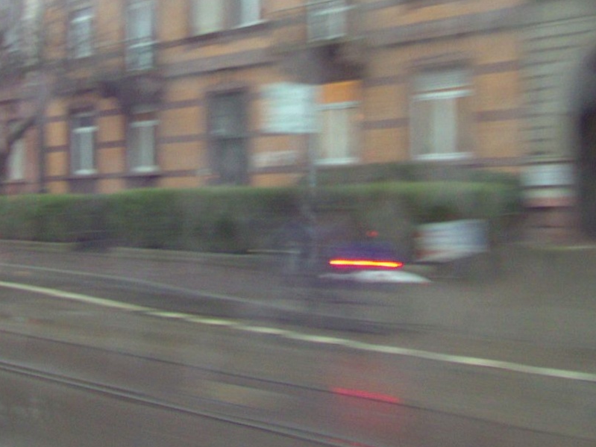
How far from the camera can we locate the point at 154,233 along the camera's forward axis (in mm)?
14585

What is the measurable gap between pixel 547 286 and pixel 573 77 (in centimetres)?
733

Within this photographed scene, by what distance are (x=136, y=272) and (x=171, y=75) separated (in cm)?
1064

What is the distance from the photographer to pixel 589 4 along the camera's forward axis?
51.6ft

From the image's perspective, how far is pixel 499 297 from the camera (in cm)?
961

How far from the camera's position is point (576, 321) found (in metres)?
8.25

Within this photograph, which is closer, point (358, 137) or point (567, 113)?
point (567, 113)

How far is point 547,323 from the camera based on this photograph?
320 inches

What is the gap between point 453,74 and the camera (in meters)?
17.4

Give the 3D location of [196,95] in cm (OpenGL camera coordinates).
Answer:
(-282, 348, -2055)

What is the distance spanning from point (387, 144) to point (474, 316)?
991cm

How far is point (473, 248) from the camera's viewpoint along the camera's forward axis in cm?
1309

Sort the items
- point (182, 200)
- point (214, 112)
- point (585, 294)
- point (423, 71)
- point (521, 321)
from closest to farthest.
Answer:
point (521, 321)
point (585, 294)
point (182, 200)
point (423, 71)
point (214, 112)

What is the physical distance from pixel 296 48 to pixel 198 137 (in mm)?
3831

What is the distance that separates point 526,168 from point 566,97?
5.03 feet

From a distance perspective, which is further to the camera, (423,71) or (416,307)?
(423,71)

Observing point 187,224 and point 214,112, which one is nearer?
point 187,224

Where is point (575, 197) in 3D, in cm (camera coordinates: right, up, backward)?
(536, 54, -1650)

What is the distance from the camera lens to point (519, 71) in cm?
1656

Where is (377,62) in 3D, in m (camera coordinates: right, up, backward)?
(1.75, 3.64, -17.95)

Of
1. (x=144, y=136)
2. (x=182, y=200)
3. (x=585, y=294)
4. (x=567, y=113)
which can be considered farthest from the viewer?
(x=144, y=136)

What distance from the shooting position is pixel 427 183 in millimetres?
11600

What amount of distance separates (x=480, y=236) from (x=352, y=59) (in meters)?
6.14
